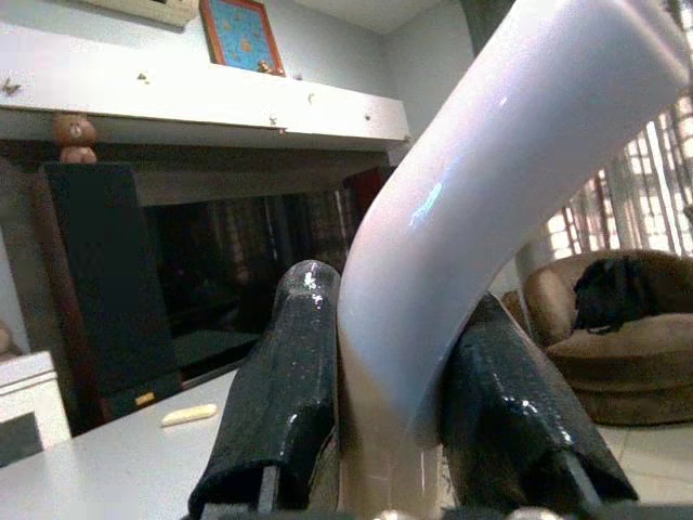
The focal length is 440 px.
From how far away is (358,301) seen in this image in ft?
0.218

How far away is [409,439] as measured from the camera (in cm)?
7.0

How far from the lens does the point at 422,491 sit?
0.072m

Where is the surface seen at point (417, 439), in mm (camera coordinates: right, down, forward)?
(12, 30, 71)

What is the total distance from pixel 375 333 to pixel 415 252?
0.045 feet

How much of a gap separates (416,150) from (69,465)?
1063mm

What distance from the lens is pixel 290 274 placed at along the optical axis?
0.097 m

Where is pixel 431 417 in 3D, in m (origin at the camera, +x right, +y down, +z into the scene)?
(0.014, 0.026, 0.070)

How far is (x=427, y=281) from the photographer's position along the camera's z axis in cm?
6.3

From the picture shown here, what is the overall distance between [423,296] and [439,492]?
3.5 cm

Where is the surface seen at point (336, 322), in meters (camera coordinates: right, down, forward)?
(-0.001, 0.011, 0.073)

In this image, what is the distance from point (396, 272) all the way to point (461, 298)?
0.035 ft

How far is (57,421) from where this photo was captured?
0.976m

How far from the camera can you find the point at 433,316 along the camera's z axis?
65mm

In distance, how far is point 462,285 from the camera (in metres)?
0.064

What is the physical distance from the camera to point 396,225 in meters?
0.063
